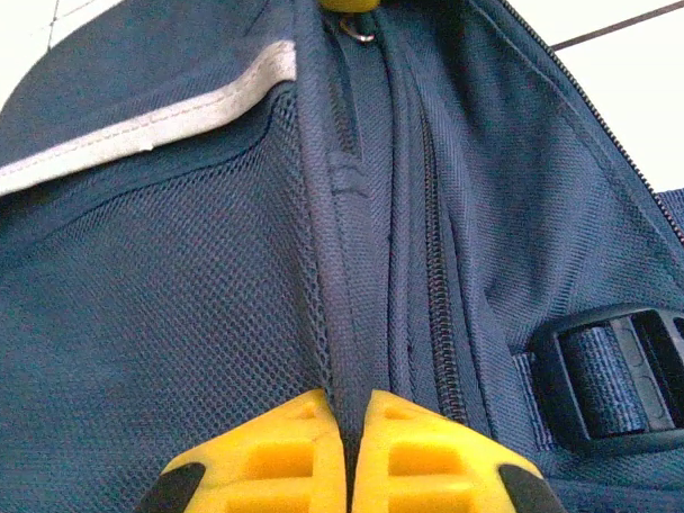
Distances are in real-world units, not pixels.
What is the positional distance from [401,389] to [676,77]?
0.506ft

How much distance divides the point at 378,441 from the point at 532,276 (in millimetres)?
97

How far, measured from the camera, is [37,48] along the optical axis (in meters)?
0.365

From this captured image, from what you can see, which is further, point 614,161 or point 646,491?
point 614,161

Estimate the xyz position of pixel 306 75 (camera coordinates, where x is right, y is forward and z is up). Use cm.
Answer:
(-0.8, 9.4, 3.8)

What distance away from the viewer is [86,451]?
12.7 cm

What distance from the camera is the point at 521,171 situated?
0.159 metres

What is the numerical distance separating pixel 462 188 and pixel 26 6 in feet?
1.504

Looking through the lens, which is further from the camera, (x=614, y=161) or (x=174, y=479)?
(x=614, y=161)

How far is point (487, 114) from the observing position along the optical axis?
16.9 centimetres

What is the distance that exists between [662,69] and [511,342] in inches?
4.75

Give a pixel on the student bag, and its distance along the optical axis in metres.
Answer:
(181, 323), 0.119 metres

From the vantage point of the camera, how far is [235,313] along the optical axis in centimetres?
11.1

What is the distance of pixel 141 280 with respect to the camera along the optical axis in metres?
0.129

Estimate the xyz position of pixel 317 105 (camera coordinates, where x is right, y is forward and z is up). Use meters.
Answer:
(-0.005, 0.093, 0.032)

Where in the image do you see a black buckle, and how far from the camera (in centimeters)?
(655, 375), 11.7 centimeters

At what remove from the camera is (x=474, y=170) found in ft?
0.549

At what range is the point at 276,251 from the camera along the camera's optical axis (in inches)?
4.20

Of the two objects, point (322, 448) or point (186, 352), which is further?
point (186, 352)
